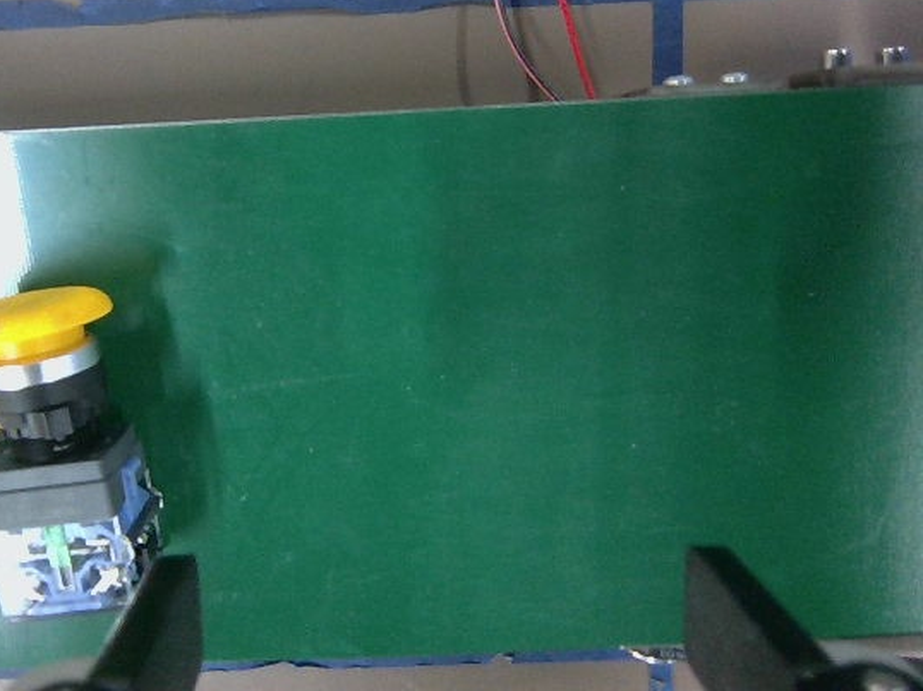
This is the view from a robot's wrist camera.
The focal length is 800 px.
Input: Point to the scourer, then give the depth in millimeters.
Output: not visible
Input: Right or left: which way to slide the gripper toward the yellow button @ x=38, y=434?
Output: left
